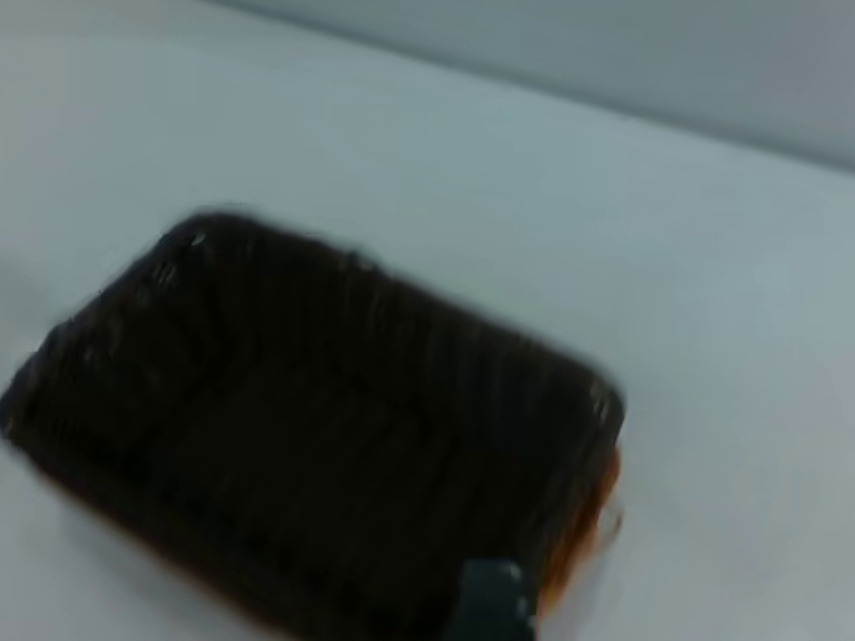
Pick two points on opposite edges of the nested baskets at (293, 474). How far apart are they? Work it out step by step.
True span ≈ 18.6 cm
Edges: (227, 596), (400, 279)
Span in the image = sqrt((400 - 227)^2 + (596 - 279)^2) = 361 px
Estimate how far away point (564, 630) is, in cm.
59.0
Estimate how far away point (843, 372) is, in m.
0.662
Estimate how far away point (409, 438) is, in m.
0.641
